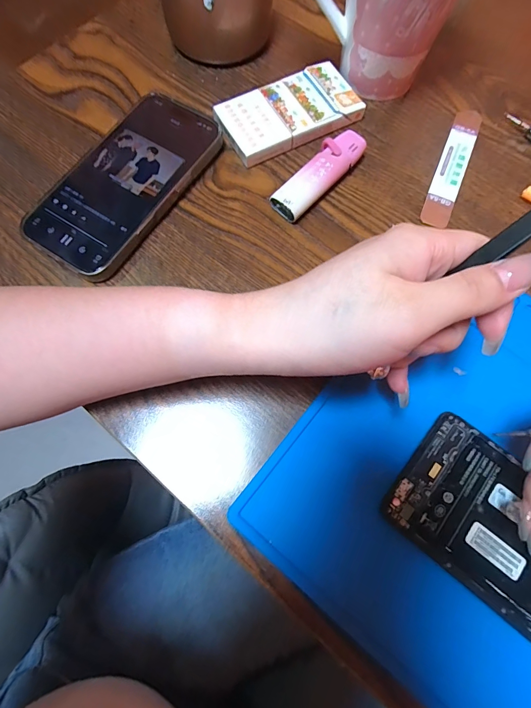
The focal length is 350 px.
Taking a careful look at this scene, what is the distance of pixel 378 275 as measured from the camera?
0.130 meters

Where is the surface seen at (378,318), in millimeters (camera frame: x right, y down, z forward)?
(41, -13, 128)

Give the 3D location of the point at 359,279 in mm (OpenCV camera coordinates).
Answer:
(35, -28, 131)

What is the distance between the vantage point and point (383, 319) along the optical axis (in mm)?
128

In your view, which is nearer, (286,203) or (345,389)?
(345,389)

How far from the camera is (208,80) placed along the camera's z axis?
28.9 cm

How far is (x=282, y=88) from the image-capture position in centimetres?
27.0

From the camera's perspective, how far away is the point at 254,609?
30.9 centimetres

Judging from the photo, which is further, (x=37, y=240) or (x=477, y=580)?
(x=37, y=240)

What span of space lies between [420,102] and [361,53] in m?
0.066

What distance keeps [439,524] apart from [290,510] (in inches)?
3.17

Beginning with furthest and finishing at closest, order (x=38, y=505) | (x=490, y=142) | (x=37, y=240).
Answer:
(x=38, y=505) → (x=490, y=142) → (x=37, y=240)

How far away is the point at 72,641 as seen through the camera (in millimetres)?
338

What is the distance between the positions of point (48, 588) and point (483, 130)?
0.639 m

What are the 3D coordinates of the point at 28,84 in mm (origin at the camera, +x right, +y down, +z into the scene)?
(-195, -222, 286)

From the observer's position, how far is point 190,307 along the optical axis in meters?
0.149

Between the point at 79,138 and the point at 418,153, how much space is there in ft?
0.870

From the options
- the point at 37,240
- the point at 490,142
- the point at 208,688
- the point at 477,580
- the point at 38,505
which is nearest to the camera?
the point at 477,580

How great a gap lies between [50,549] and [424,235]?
50.2 centimetres

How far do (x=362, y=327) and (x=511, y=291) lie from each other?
0.203ft

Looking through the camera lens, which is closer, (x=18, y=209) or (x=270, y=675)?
(x=18, y=209)

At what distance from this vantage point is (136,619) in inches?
12.85

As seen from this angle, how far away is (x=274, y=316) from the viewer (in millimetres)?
142
